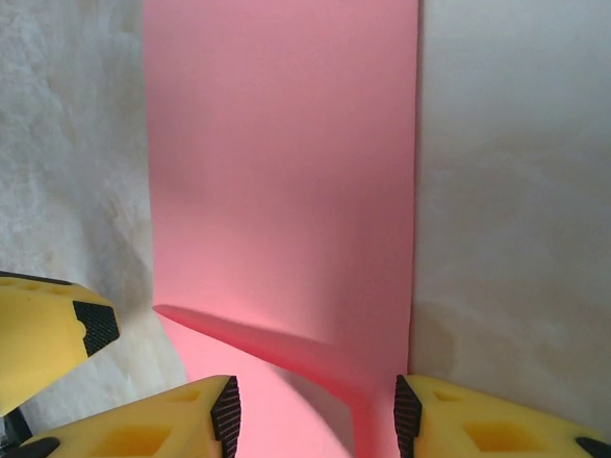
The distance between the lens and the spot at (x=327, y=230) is 10.6 centimeters.
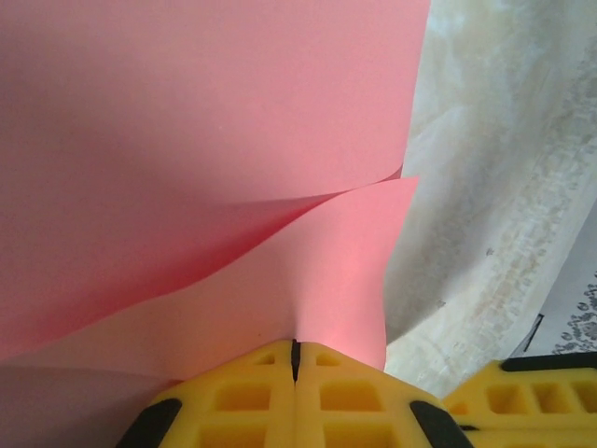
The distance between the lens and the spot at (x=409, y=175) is 10.5 centimeters.
